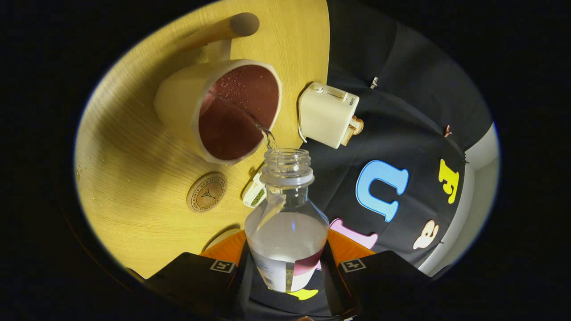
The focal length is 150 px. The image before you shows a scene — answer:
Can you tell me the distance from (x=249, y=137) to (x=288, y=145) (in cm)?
37.9

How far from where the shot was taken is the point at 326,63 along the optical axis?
0.452m

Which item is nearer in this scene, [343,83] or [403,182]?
[403,182]

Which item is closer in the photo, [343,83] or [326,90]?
[326,90]

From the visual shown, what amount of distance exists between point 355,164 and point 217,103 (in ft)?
2.161

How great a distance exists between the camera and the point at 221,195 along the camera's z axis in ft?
0.830

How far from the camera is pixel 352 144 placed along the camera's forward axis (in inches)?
26.72

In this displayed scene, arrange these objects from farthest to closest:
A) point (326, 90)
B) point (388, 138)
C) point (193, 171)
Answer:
point (388, 138), point (326, 90), point (193, 171)

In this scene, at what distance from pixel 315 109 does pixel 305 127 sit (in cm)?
10.3

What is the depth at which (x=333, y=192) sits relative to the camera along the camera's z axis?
0.624 m

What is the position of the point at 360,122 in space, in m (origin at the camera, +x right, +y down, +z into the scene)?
(0.224, -0.158, 0.400)

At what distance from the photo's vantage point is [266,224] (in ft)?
0.291

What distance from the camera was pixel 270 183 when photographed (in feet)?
0.290

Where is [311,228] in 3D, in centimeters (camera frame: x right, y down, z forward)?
(1.5, 4.7, 8.9)

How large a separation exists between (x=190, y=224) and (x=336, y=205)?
22.41 inches

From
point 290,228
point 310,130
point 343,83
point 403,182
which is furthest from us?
point 343,83

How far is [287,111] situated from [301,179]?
32.4cm

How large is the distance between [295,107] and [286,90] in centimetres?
9.9

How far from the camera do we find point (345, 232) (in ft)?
1.857

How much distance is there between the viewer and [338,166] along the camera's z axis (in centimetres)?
65.5

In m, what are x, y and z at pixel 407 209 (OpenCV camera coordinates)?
(0.632, 0.264, 0.550)

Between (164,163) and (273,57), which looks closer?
(164,163)

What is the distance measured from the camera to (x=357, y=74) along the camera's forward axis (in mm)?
716
